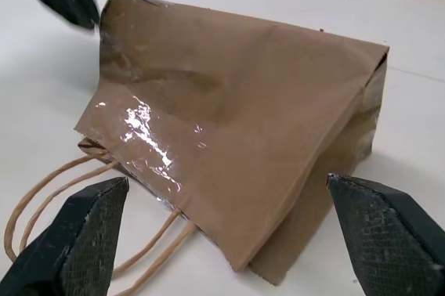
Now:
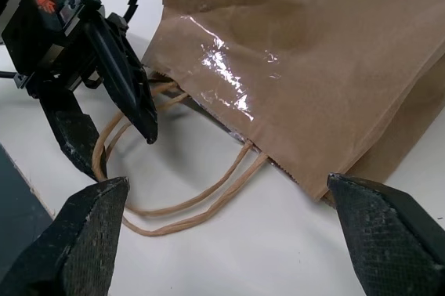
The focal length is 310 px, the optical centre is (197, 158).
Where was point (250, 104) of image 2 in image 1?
[178, 172]
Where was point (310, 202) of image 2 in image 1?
[234, 272]
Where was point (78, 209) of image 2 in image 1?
on the gripper
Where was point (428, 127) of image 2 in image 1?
hidden
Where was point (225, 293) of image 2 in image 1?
out of view
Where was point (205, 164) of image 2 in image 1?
[134, 234]
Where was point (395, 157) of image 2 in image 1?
[309, 223]
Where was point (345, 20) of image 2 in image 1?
[257, 99]
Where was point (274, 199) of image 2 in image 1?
[200, 269]
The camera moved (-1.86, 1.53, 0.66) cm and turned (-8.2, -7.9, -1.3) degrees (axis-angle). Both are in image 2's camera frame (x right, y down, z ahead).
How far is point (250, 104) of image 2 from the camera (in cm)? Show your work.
In image 1: (178, 172)
Lens distortion: small
Without the rotation = (178, 172) rotated by (8.2, 7.9, 1.3) degrees = (221, 128)
Parallax in x = 221 - 250 = -29 px
Pixels from centre = 221 - 197 = 24 px
Depth = (focal length * move right - pixels from centre * move ahead) / parallax = (310 * (-1.86) - 24 * 0.66) / (-29) = (-576.6 - 15.84) / (-29) = -592.44 / (-29) = 20.4 cm
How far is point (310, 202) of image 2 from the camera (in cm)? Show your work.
In image 1: (234, 272)
Lens distortion: small
Without the rotation = (234, 272) rotated by (8.2, 7.9, 1.3) degrees = (274, 227)
Parallax in x = 274 - 310 = -36 px
Pixels from centre = 274 - 197 = 77 px
Depth = (focal length * move right - pixels from centre * move ahead) / parallax = (310 * (-1.86) - 77 * 0.66) / (-36) = (-576.6 - 50.82) / (-36) = -627.42 / (-36) = 17.4 cm
